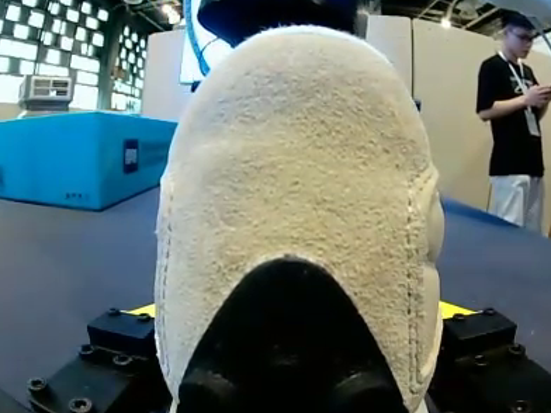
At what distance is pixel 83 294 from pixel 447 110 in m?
2.39

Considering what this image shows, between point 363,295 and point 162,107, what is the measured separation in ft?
8.65

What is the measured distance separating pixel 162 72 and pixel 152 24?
5.19 meters

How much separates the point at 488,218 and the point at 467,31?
2284mm

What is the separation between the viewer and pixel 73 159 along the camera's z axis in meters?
0.36

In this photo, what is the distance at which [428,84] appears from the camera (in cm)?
188.7

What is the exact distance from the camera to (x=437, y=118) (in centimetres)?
193.6

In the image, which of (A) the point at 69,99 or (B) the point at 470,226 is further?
(A) the point at 69,99

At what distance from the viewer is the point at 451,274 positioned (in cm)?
22.1

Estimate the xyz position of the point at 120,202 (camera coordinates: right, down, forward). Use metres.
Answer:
(-0.247, -0.001, 0.427)

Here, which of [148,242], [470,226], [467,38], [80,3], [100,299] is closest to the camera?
[100,299]

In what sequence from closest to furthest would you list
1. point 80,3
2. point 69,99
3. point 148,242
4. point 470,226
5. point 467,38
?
point 148,242, point 470,226, point 467,38, point 69,99, point 80,3

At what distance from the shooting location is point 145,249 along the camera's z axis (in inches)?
10.49

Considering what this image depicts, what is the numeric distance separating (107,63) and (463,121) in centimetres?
696.5

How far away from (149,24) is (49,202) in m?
7.50

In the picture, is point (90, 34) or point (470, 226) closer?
point (470, 226)

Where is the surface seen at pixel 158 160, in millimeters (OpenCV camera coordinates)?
(-247, -91, 584)

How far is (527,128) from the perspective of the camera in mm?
1079

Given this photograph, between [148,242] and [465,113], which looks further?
[465,113]

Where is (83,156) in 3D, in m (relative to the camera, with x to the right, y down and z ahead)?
(-0.276, -0.064, 0.356)

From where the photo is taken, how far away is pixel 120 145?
420mm

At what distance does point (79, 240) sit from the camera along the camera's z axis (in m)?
0.27

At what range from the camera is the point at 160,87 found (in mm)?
2304
